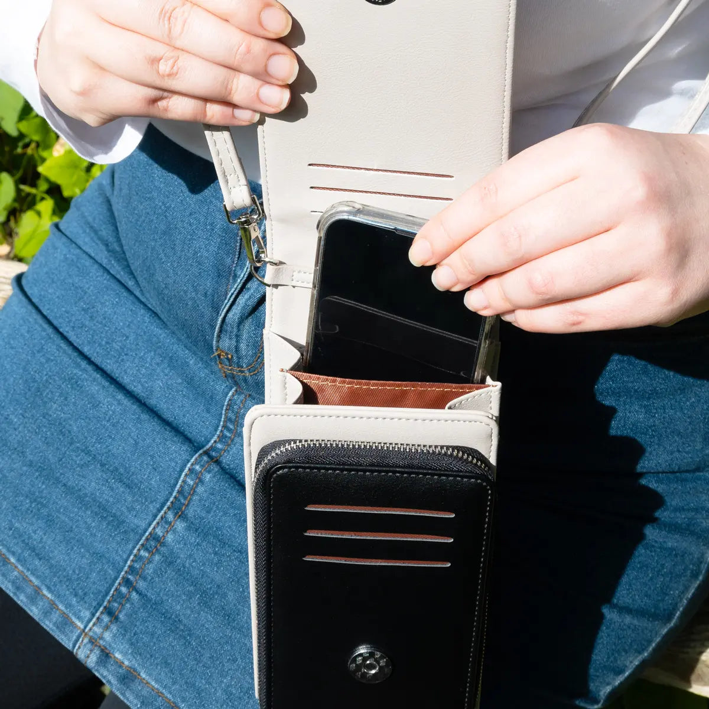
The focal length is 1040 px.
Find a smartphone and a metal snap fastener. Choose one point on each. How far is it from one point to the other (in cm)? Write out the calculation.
Smartphone: at (386, 307), depth ≈ 43.5 cm
Metal snap fastener: at (369, 665), depth ≈ 44.4 cm
Offset in the image plane ≈ 15.3 cm
Depth offset = 44.4 − 43.5 = 0.9 cm
Straight-line distance = √(offset in the image plane² + depth offset²) = √(15.3² + 0.9²) = 15.3 cm
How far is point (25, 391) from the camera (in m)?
0.566
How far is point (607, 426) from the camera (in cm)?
49.0
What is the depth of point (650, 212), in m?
0.378
